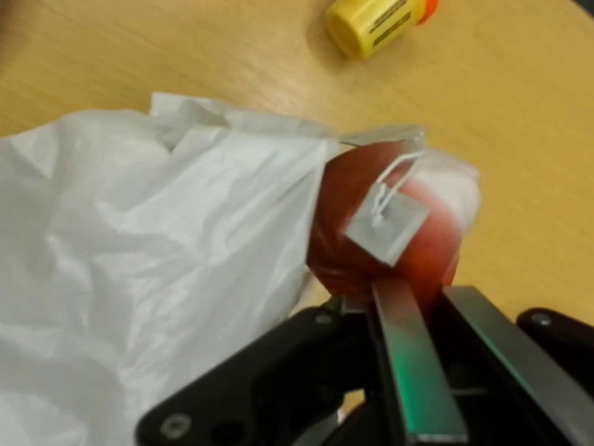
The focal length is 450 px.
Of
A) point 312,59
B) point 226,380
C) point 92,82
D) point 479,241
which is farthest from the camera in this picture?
point 479,241

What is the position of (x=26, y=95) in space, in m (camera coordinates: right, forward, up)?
(-0.138, 0.241, 0.065)

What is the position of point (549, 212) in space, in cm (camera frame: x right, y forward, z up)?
(20.8, 36.5, 0.9)

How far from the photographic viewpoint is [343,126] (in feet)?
0.980

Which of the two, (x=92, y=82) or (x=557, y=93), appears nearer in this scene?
(x=92, y=82)

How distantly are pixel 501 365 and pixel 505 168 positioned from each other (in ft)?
0.950

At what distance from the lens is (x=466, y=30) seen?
32.5 cm

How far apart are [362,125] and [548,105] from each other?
0.168 metres

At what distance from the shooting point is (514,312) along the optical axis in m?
0.361

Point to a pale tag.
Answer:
(388, 223)

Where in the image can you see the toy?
(447,230)

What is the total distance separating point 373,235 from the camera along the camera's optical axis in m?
0.130

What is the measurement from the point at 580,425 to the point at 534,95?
0.339 metres

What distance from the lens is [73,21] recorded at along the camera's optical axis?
245 millimetres

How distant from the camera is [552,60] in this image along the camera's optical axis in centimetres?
35.3

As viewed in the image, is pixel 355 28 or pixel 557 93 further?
pixel 557 93

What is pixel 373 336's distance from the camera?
0.358 feet

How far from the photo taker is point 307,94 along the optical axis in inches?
11.39

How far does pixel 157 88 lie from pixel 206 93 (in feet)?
0.090
